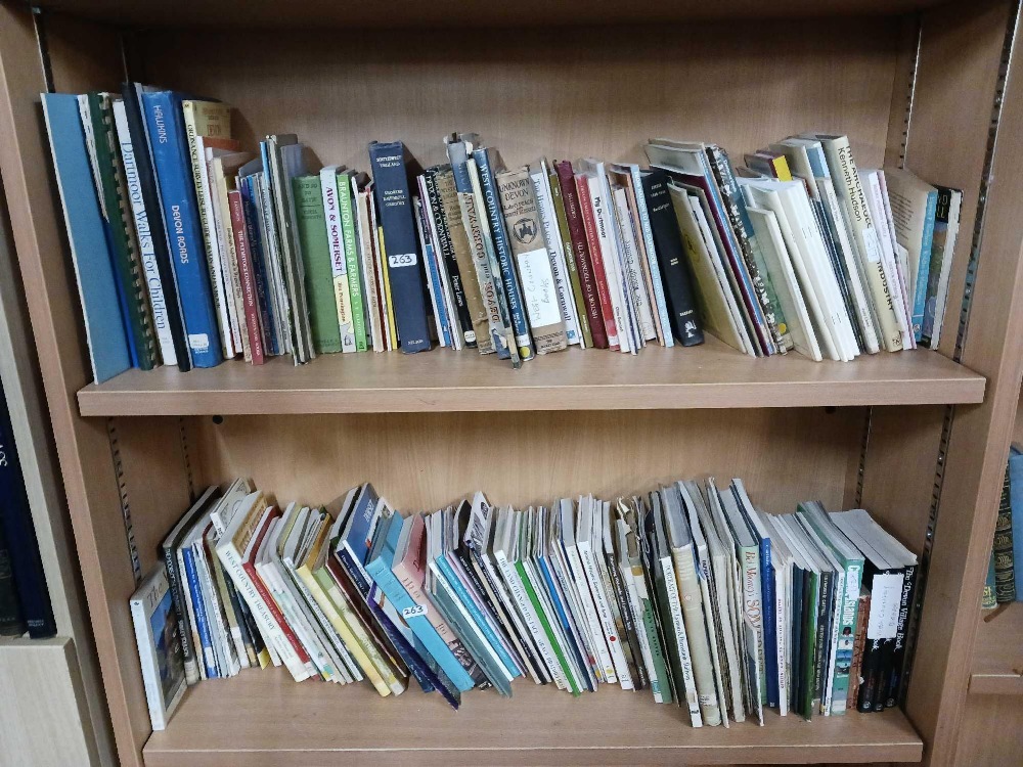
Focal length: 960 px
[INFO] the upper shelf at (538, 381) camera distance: 988 millimetres
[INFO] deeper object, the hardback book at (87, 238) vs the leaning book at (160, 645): the leaning book
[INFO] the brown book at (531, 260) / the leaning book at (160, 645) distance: 626 millimetres
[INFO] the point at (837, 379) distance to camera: 979 millimetres
